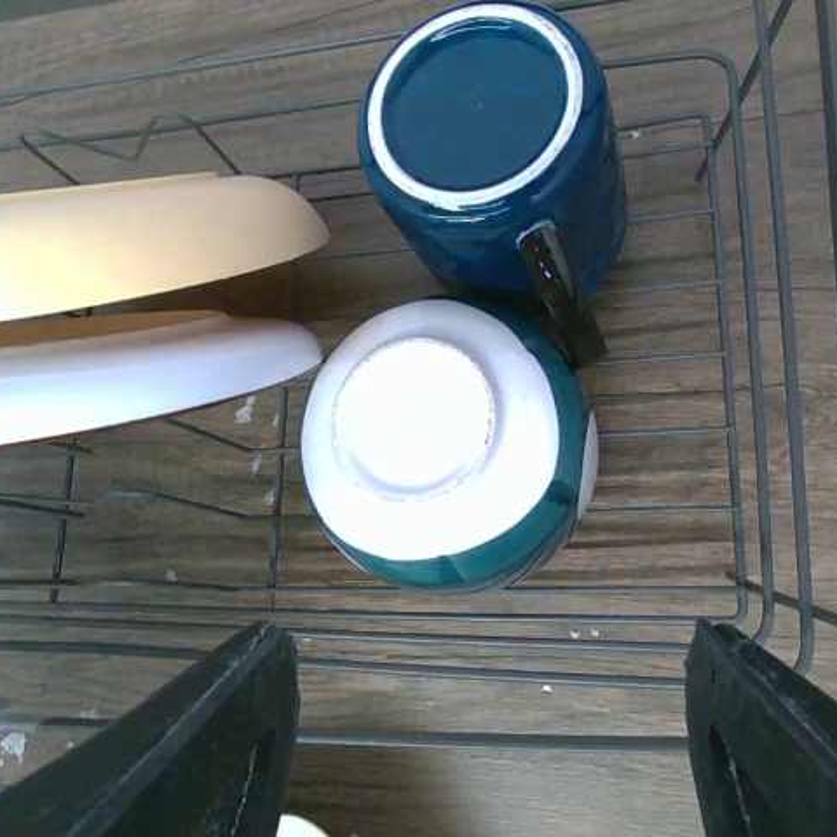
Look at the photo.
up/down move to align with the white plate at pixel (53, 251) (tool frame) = 3.6 cm up
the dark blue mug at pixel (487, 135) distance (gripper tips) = 16.8 cm
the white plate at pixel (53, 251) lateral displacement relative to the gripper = 11.8 cm to the left
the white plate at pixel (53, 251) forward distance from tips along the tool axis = 10.9 cm
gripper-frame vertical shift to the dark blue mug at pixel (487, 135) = 6.2 cm up
